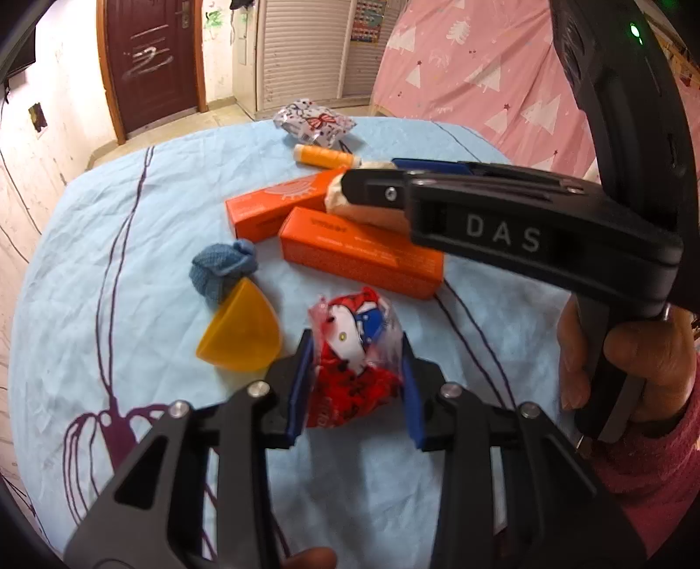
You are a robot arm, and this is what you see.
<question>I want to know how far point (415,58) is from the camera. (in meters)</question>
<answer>1.194</answer>
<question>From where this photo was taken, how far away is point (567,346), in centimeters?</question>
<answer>9.0</answer>
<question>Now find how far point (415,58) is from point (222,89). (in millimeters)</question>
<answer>1726</answer>
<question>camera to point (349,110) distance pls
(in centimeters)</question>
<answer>202.6</answer>
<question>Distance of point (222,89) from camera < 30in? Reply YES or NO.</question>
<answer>NO.</answer>
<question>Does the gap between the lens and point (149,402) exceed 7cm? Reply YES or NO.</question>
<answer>YES.</answer>
